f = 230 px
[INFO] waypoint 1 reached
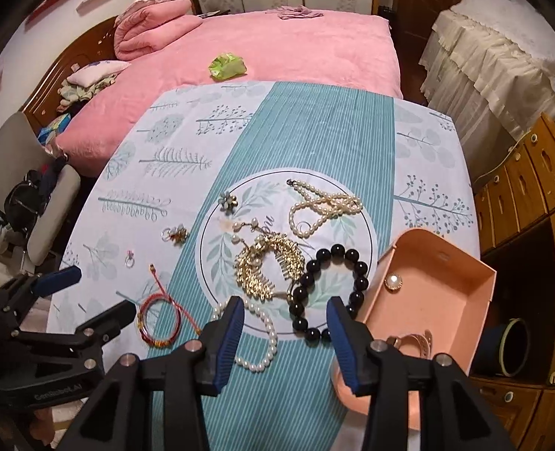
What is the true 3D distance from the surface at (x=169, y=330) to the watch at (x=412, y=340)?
around 10.4 inches
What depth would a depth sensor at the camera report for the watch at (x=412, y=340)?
around 7.1 inches
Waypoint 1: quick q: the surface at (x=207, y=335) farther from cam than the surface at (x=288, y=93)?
no
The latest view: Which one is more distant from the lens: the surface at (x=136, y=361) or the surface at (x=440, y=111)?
the surface at (x=440, y=111)
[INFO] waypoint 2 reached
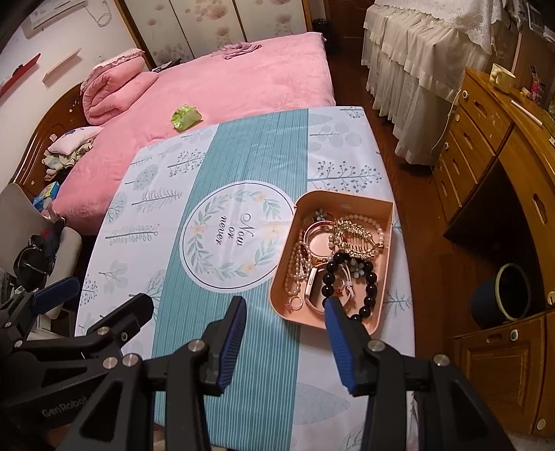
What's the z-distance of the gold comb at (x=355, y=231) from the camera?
around 12.1 inches
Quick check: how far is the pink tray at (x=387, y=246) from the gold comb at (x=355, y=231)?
around 2.2 inches
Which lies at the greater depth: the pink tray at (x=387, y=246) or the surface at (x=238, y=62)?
the surface at (x=238, y=62)
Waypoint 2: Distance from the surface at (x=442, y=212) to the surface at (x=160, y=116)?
around 61.9 inches
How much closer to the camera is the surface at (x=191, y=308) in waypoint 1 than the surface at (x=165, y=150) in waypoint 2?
12.7 inches
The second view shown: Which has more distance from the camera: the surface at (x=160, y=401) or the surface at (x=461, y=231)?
the surface at (x=461, y=231)
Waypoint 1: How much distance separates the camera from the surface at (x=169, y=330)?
around 8.6 inches
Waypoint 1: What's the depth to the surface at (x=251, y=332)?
around 8.3 inches
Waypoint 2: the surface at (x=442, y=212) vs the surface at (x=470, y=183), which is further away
the surface at (x=442, y=212)
